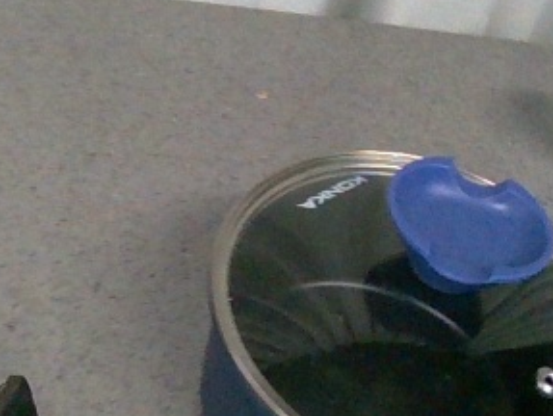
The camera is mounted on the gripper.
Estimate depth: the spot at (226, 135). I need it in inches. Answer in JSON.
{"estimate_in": 19.6}

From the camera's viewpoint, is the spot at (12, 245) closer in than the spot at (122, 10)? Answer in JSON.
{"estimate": true}

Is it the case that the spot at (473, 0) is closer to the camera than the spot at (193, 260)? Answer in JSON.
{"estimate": false}

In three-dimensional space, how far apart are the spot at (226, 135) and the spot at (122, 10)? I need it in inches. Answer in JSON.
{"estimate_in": 6.3}

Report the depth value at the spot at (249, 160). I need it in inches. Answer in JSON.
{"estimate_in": 19.0}

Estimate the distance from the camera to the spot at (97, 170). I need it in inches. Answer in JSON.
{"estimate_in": 17.7}

